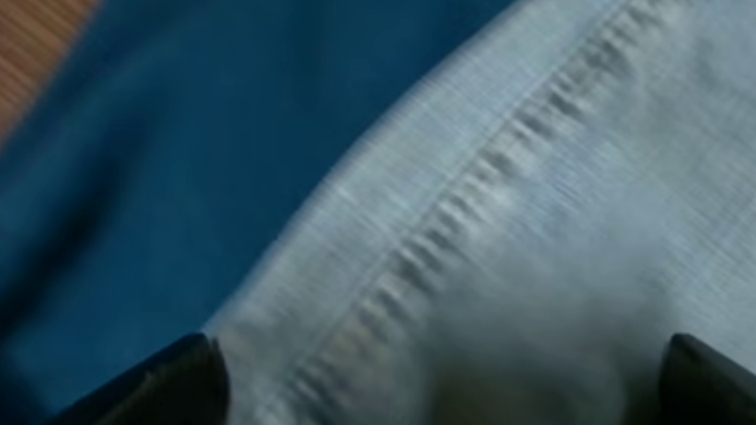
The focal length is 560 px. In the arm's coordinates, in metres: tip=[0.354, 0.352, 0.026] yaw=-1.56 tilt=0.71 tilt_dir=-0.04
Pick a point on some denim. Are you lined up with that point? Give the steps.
Denim: pixel (753, 242)
Spot straight below the gripper: (437, 359)
Gap right in the image ≈ 0.061 m
Gap up in the image ≈ 0.022 m
Image right, in the arm's axes = (cos(yaw), sin(yaw)) = (cos(-1.56), sin(-1.56)) = (0.011, -1.000)
Image up, in the arm's axes = (-sin(yaw), cos(yaw)) = (1.000, 0.011)
Move = gap right * image right + gap up * image up = 0.061 * (0.011, -1.000) + 0.022 * (1.000, 0.011) = (0.023, -0.061) m
Goal = tip + move = (0.354, 0.352) + (0.023, -0.061) = (0.377, 0.291) m
Length of the move = sqrt(0.023^2 + (-0.061)^2) = 0.065 m
Lined up (within 0.02 m)? 0.065 >= 0.02, so no
